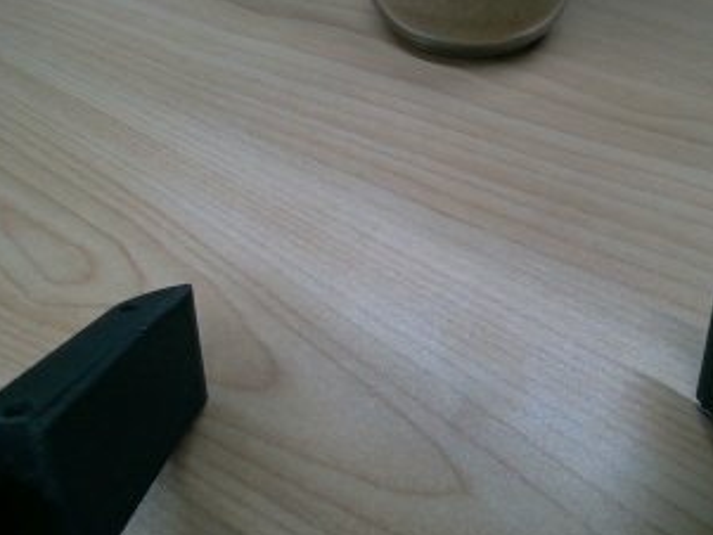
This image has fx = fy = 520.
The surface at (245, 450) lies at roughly 3.8 inches from the camera.
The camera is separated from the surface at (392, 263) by 4.7 inches.
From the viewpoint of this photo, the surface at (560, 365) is 4.0 inches away.
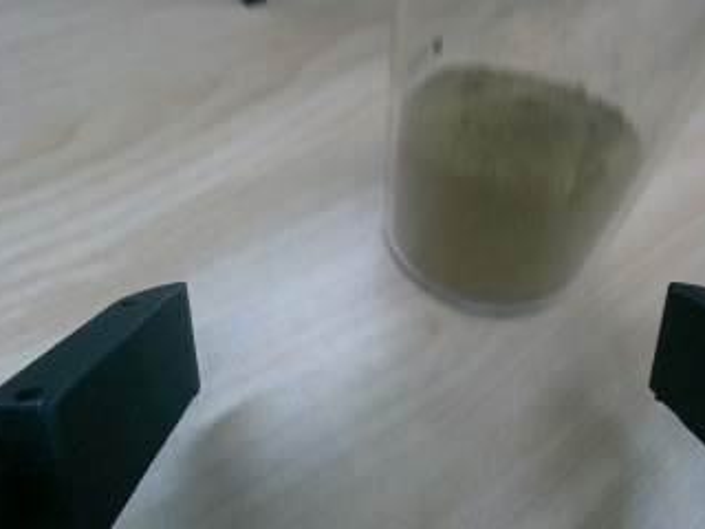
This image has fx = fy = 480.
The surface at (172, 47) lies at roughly 8.4 inches from the camera.
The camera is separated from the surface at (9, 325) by 5.2 inches.
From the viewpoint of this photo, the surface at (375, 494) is 4.2 inches away.
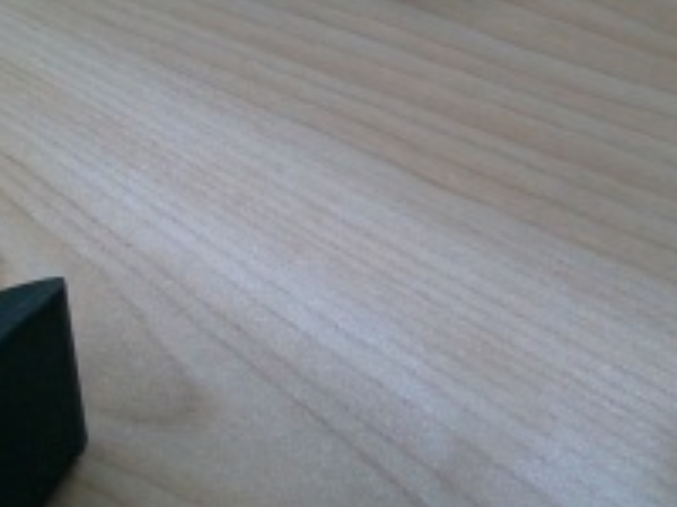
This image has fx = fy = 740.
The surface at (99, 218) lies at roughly 4.9 inches from the camera.
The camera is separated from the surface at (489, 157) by 5.4 inches.
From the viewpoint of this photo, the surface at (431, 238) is 4.9 inches away.
